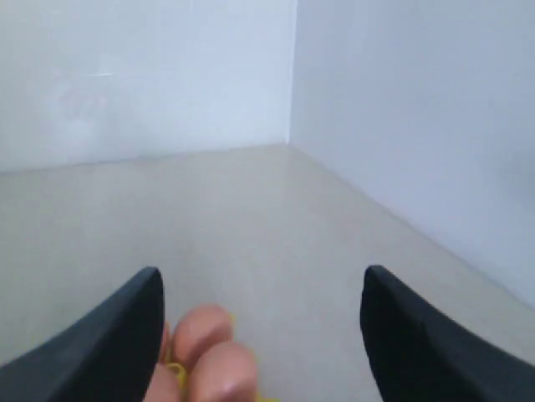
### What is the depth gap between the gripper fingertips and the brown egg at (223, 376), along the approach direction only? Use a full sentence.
Only counting the approach direction, the brown egg at (223, 376) is forward of the fingertip plane by 9.4cm.

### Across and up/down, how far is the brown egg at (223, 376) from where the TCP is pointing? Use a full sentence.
The gripper is lined up with the brown egg at (223, 376) once it moves 2.4cm left and 12.5cm down.

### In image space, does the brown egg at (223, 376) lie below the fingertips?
Yes.

